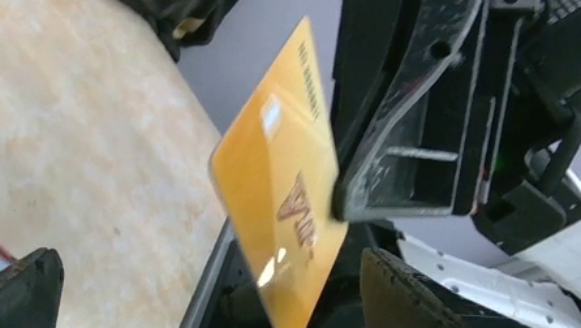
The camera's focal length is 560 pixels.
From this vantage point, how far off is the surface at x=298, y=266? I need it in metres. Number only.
0.161
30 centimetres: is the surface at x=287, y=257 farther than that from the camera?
No.
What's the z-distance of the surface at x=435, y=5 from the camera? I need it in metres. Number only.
0.228
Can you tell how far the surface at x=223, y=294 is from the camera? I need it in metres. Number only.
0.461
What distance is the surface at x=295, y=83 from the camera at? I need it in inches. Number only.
5.6
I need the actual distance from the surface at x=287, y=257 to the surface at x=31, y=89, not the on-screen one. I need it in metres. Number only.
0.297
